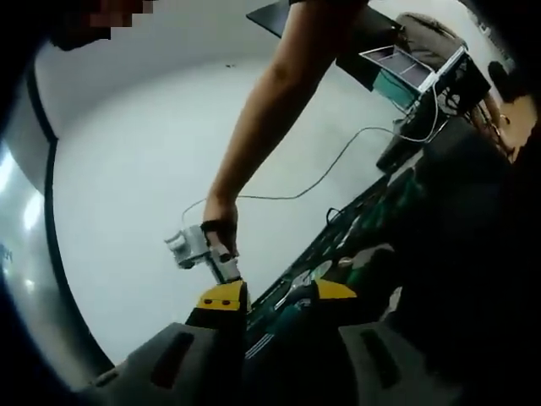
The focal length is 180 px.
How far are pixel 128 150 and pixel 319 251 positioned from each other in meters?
0.945

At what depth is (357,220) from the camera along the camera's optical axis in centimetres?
33.1

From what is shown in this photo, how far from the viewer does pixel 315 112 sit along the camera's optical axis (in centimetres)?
121.7

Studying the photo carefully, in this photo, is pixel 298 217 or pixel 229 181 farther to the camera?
pixel 298 217

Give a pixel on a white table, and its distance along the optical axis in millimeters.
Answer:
[144, 151], 677 millimeters

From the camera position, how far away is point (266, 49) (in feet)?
5.769

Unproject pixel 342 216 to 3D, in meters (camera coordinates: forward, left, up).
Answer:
(0.501, -0.204, -0.039)

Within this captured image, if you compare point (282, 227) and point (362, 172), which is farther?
point (362, 172)

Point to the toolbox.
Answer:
(372, 211)

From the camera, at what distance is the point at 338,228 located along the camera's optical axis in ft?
1.375

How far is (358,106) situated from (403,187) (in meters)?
1.823

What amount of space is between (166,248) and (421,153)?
30.82 inches

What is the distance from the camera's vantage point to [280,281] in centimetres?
39.5

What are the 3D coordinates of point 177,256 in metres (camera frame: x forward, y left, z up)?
(0.268, 0.165, -0.093)

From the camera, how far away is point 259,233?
0.684m

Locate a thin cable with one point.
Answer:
(336,159)

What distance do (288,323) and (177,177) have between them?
2.338ft

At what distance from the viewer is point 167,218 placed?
0.592 metres

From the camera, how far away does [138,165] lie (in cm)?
63.7

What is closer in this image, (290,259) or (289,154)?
(290,259)
